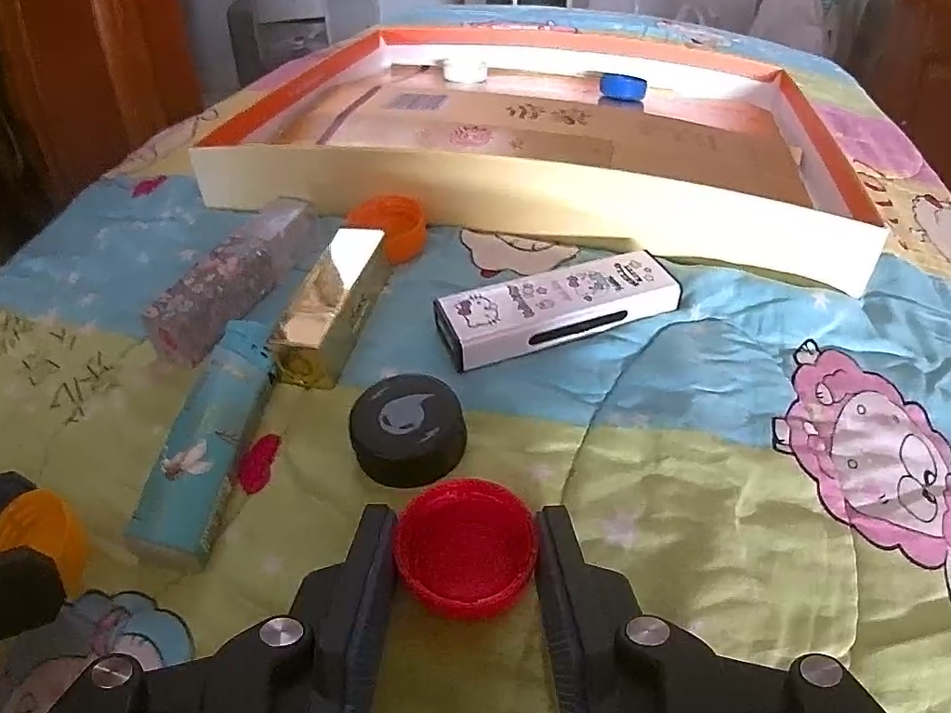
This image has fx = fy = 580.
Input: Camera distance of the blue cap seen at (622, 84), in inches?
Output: Around 12.2 inches.
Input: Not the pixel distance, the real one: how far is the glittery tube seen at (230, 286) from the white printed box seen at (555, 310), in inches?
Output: My estimate is 4.3 inches.
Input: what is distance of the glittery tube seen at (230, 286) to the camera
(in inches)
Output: I'd estimate 7.3 inches.
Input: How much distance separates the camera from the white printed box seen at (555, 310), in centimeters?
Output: Approximately 17.2 centimeters.
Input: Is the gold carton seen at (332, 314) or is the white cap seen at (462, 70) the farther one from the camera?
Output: The white cap, it's more distant.
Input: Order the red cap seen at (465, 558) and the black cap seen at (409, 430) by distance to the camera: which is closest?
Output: Pretty sure it's the red cap.
